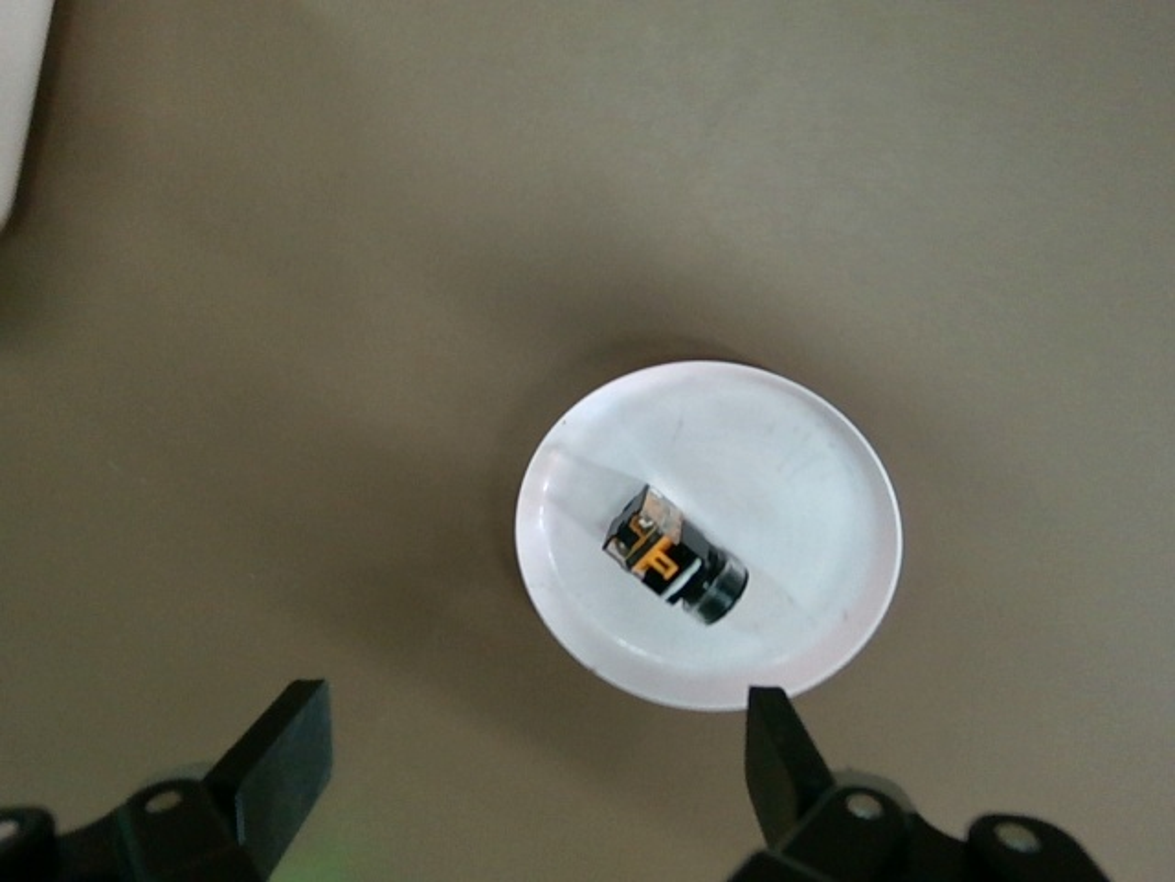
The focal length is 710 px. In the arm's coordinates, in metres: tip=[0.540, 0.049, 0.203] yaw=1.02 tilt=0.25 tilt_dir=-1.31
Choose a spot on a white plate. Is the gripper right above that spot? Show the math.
White plate: pixel (753, 454)
Going straight down, the gripper lands at: (636, 446)
Offset right in the picture ≈ 0.056 m
Offset up in the picture ≈ -0.002 m
Picture right, in the arm's axes = (cos(yaw), sin(yaw)) = (cos(1.02), sin(1.02)) = (0.523, 0.852)
Picture up, in the arm's axes = (-sin(yaw), cos(yaw)) = (-0.852, 0.523)
Move = offset right * picture right + offset up * picture up = 0.056 * (0.523, 0.852) + (-0.002) * (-0.852, 0.523) = (0.031, 0.047) m
Goal = tip + move = (0.540, 0.049) + (0.031, 0.047) = (0.571, 0.096) m
Length of the move = sqrt(0.031^2 + 0.047^2) = 0.056 m
Lined up (within 0.02 m)? 0.056 >= 0.02, so no
